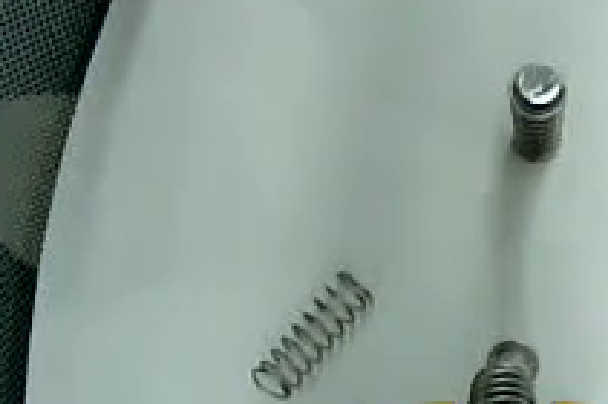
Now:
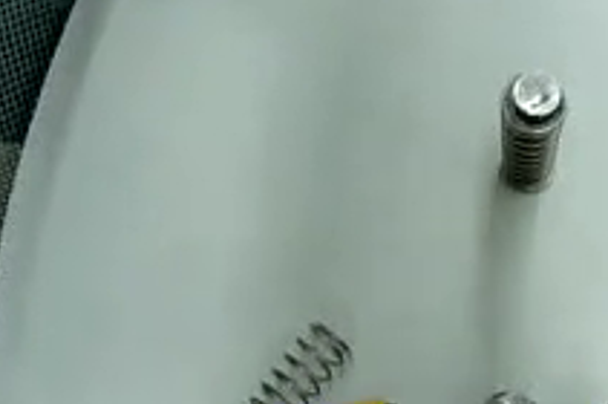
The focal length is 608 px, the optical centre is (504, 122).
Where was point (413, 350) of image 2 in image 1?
[430, 302]
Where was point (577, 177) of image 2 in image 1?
[588, 152]
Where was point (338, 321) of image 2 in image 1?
[363, 272]
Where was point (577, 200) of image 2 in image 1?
[587, 173]
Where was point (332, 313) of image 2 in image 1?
[357, 264]
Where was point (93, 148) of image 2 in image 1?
[143, 113]
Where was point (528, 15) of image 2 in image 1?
[546, 0]
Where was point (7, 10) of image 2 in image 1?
out of view
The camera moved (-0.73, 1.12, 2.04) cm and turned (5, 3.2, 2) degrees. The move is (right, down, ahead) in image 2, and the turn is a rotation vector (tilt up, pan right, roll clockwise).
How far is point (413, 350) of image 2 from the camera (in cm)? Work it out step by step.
In image 1: (430, 302)
Lens distortion: too large to triangulate
Estimated depth ≈ 17.7 cm
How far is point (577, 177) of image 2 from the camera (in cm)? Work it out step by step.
In image 1: (588, 152)
Lens distortion: small
Corrected for the turn = (588, 152) rotated by (-5, -3.2, -2) degrees = (556, 203)
Disparity in y = 203 - 177 = 26 px
Pixels from centre = 203 - 122 = 81 px
Depth = (focal length * move down - pixels from centre * move ahead) / disparity = (608 * 1.12 - 81 * 2.04) / 26 = (680.96 - 165.24) / 26 = 515.72 / 26 = 19.8 cm
